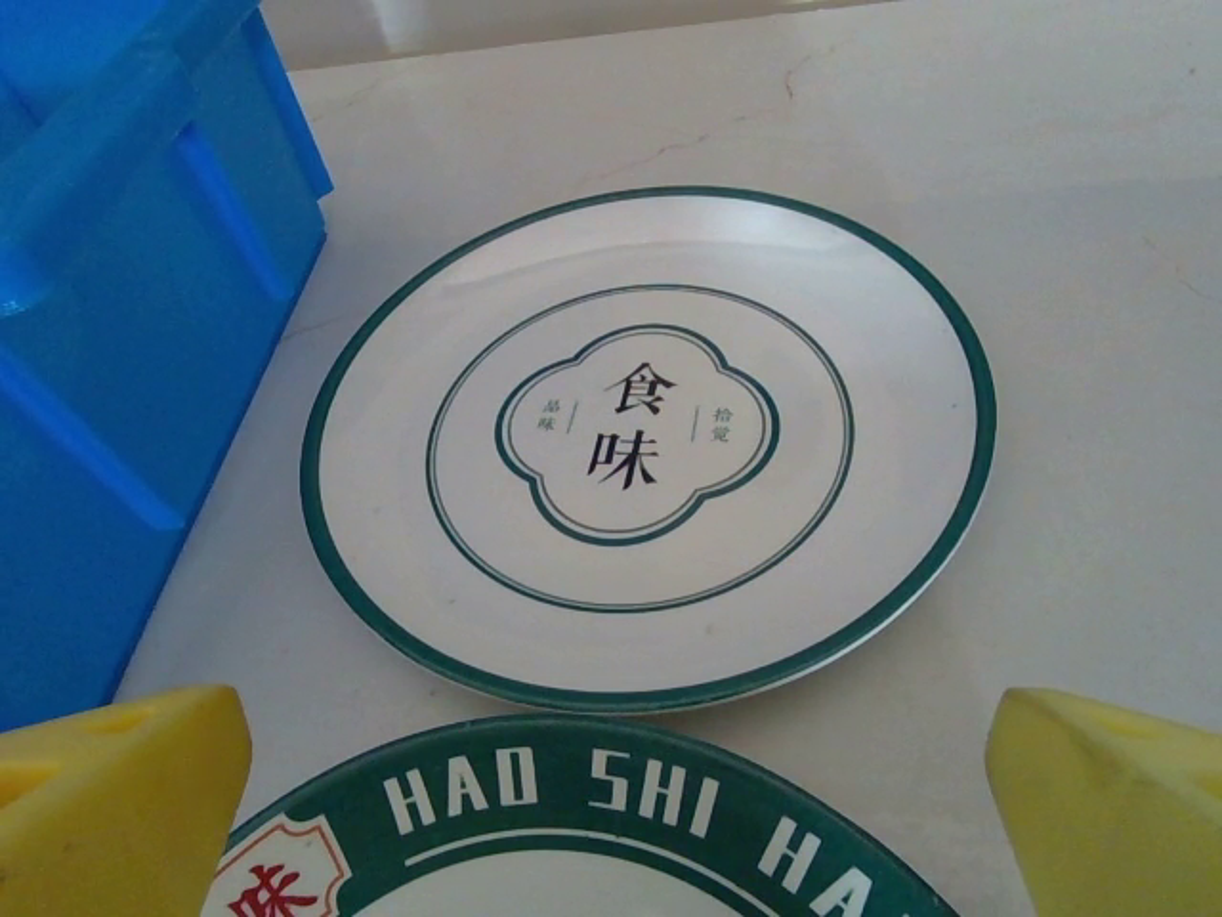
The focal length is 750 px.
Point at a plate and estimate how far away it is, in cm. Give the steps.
Location: (659, 444)
Endpoints: (304, 504), (991, 398)
Apparent size = sqrt((991 - 304)^2 + (504 - 398)^2) = 695 px
True size: about 17.2 cm
Depth = focal length * true size / apparent size = 750 * 17.2 / 695 = 18.6 cm
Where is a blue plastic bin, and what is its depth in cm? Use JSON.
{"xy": [163, 176], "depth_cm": 19.5}
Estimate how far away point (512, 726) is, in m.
0.147
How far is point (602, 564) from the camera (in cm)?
18.5
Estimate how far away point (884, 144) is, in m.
0.286
